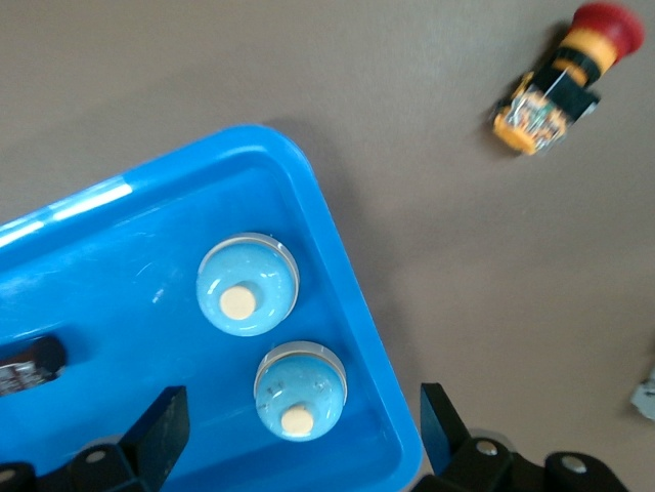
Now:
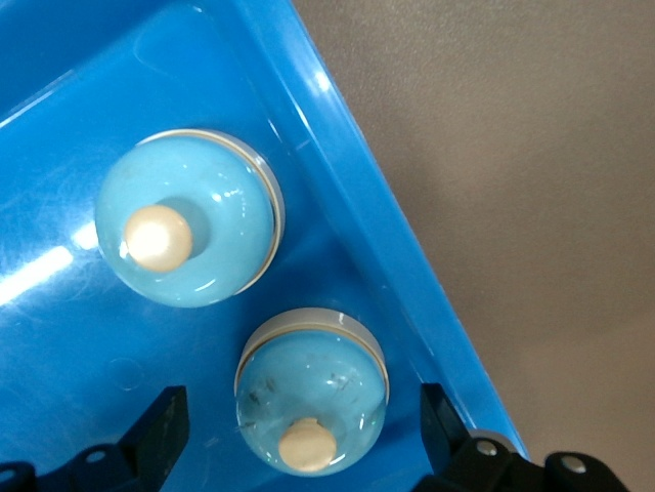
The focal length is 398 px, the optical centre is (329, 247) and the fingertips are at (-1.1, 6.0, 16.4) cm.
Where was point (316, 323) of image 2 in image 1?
[309, 351]
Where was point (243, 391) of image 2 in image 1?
[263, 386]
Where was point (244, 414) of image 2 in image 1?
[261, 399]
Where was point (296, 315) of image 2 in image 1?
[297, 345]
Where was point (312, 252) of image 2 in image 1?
[311, 309]
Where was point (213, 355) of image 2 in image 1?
[244, 361]
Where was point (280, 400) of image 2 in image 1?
[284, 394]
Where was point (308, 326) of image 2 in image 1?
[304, 353]
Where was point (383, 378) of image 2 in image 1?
[344, 388]
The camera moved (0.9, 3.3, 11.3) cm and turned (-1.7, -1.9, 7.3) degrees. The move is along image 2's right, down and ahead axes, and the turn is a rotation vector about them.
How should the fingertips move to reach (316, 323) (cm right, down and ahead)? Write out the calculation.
Match in image 1: (309, 351)
Lens distortion: small
With the camera's turn undone = (309, 351) rotated by (1.7, 1.9, -7.3) degrees = (335, 339)
Disparity in x = 335 - 316 = 19 px
Pixels from centre = 335 - 329 = 6 px
Depth = (focal length · move right - pixels from centre · move ahead) / disparity = (398 · 0.9 - 6 · 11.3) / 19 = (358.2 - 67.8) / 19 = 290.4 / 19 = 15.3 cm
Right of the camera = (x - centre x) · depth / focal length = (316 - 329) · 15.3 / 398 = -0.5 cm
Down from the camera = (y - centre y) · depth / focal length = (323 - 247) · 15.3 / 398 = 2.9 cm
Offset = (right, down, depth) - fingertips = (-0.5, 2.9, 15.3) - (-1.1, 6.0, 16.4) = (0.6, -3.1, -1.1) cm
Is that point where the fingertips would close? no
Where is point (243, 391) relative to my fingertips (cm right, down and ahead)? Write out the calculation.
Match in image 1: (263, 386)
Lens distortion: small
With the camera's turn undone = (263, 386) rotated by (1.7, 1.9, -7.3) degrees = (294, 379)
Disparity in x = 294 - 243 = 51 px
Pixels from centre = 294 - 329 = -35 px
Depth = (focal length · move right - pixels from centre · move ahead) / disparity = (398 · 0.9 - (-35) · 11.3) / 51 = (358.2 - (-395.5)) / 51 = 753.7 / 51 = 14.8 cm
Right of the camera = (x - centre x) · depth / focal length = (243 - 329) · 14.8 / 398 = -3.2 cm
Down from the camera = (y - centre y) · depth / focal length = (391 - 247) · 14.8 / 398 = 5.4 cm
Offset = (right, down, depth) - fingertips = (-3.2, 5.4, 14.8) - (-1.1, 6.0, 16.4) = (-2.1, -0.6, -1.6) cm
Is that point where the fingertips would close? maybe
